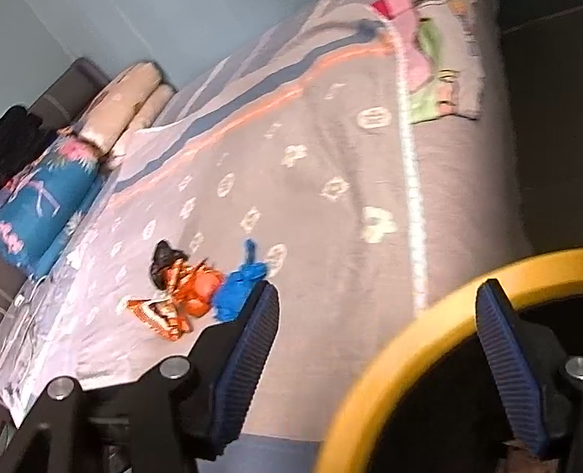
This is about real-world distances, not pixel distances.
**Question:** How far do you reckon the spot at pixel column 486, row 63 is from the spot at pixel column 581, row 326? Use a full sentence.
**Answer:** The direct distance between the spot at pixel column 486, row 63 and the spot at pixel column 581, row 326 works out to 501mm.

**Question:** The spot at pixel column 54, row 233 and the spot at pixel column 356, row 321: which is further from the camera? Use a full sentence.
**Answer:** Measured from the camera, the farther of the spot at pixel column 54, row 233 and the spot at pixel column 356, row 321 is the spot at pixel column 54, row 233.

**Question:** Tell me the distance between the camera and the spot at pixel column 569, row 254. Use a full sentence.
**Answer:** The distance between the camera and the spot at pixel column 569, row 254 comes out to 192mm.

**Question:** Could you estimate how far the spot at pixel column 521, row 181 is from the camera? Use a full sentence.
**Answer:** In this image, the depth of the spot at pixel column 521, row 181 is roughly 907mm.

**Question:** Roughly how far is the spot at pixel column 569, row 254 from the spot at pixel column 54, row 233 in the actual scene? Use a full sentence.
**Answer:** As the crow flies, the spot at pixel column 569, row 254 to the spot at pixel column 54, row 233 is 1848mm.

**Question:** Tell me how far into the scene the spot at pixel column 486, row 63 sits, measured from the camera. Use a full sentence.
**Answer:** The distance from the camera to the spot at pixel column 486, row 63 is 552mm.

